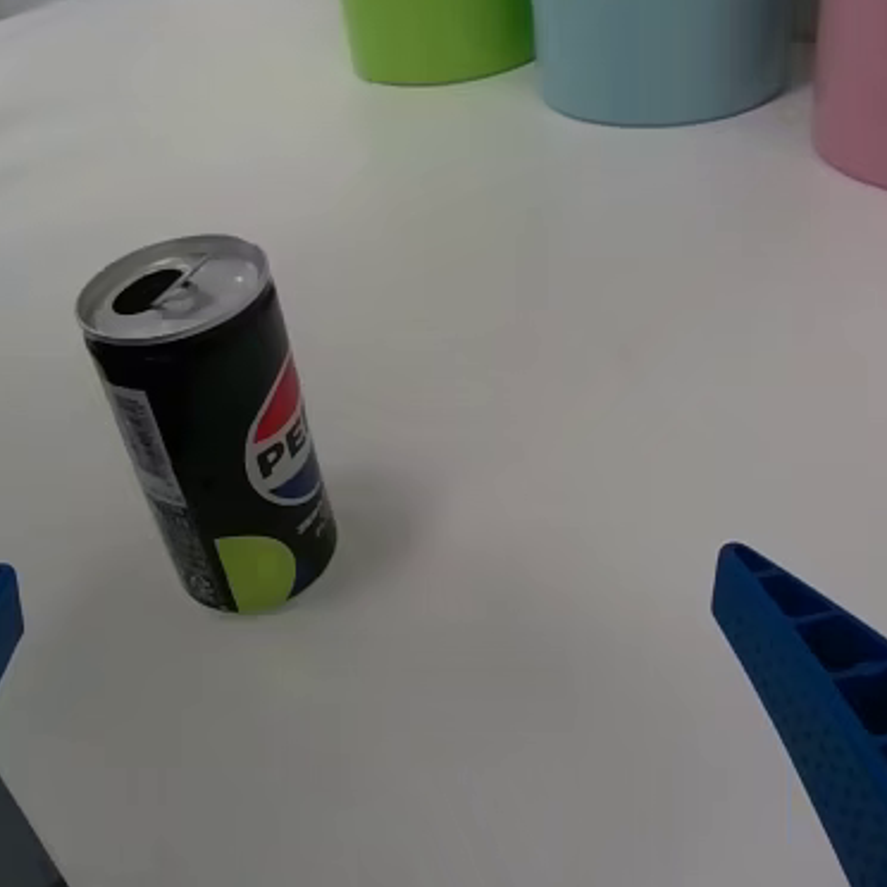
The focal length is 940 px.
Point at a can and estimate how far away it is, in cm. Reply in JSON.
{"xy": [199, 370], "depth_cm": 23.4}
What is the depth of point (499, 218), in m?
0.471
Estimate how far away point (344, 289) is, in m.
0.436
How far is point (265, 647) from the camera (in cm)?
27.3
